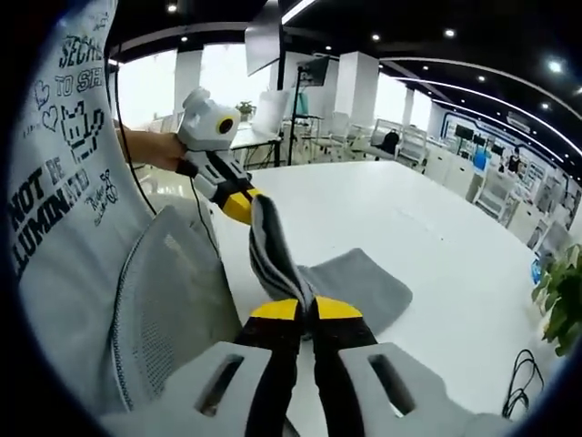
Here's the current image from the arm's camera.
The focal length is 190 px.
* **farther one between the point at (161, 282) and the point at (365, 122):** the point at (365, 122)
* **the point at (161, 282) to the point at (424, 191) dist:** 1016 millimetres
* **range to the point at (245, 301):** 304 millimetres
